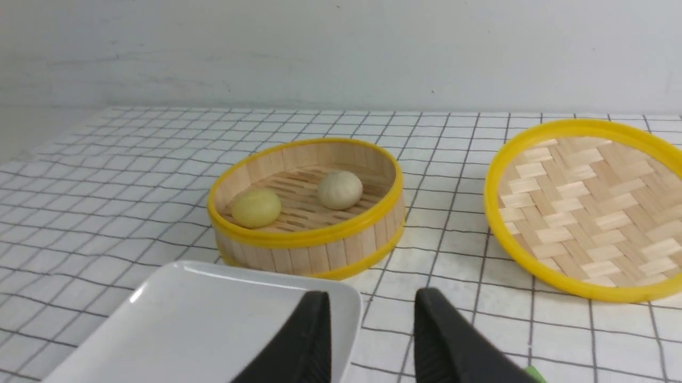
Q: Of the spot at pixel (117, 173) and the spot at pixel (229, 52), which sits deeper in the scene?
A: That's the spot at pixel (229, 52).
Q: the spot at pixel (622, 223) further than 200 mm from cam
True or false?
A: true
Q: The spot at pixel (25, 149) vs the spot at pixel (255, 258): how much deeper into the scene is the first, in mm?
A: The gap is 450 mm.
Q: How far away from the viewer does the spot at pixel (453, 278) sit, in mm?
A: The depth is 476 mm.
